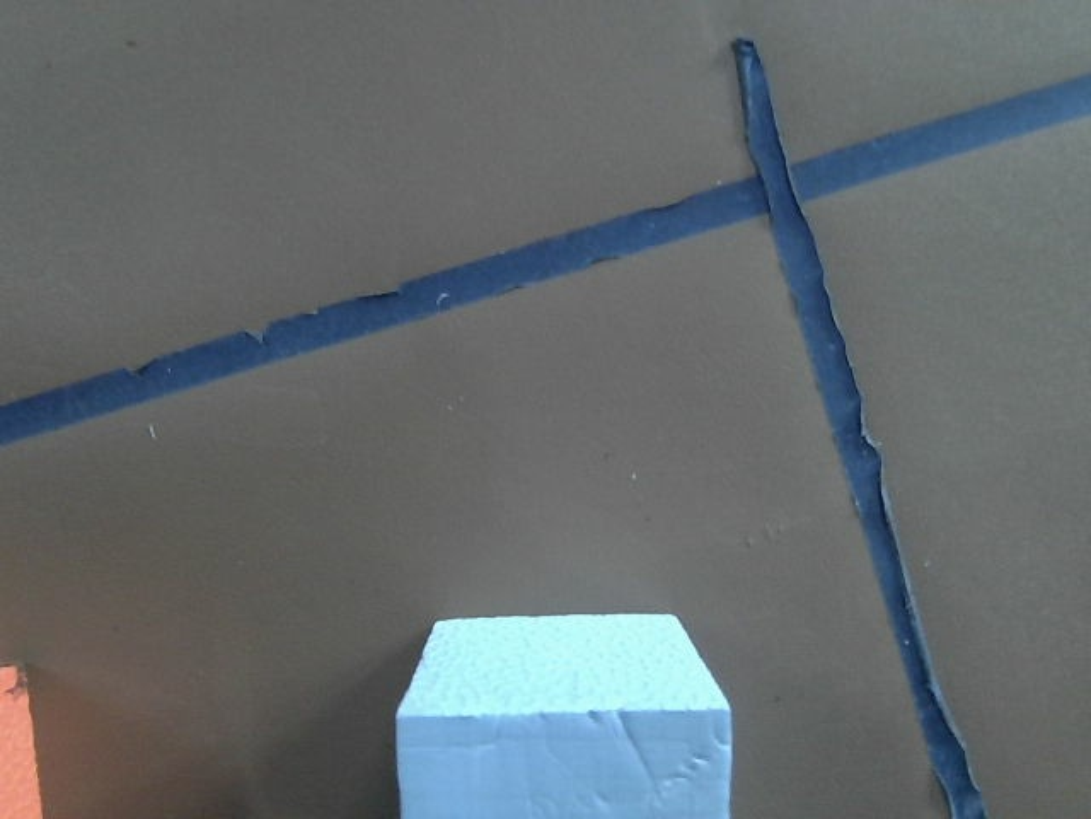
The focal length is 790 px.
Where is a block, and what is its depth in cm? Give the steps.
Location: (563, 717)
Edge pixels: (396, 716), (732, 716)
Apparent size = 732 − 396 = 336 px
Physical size ≈ 5.8 cm
Distance from the camera = focal length × physical size / apparent size = 790 × 5.8 / 336 = 13.6 cm
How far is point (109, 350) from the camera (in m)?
0.195
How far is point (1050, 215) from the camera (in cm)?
19.6
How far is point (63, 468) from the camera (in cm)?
19.5
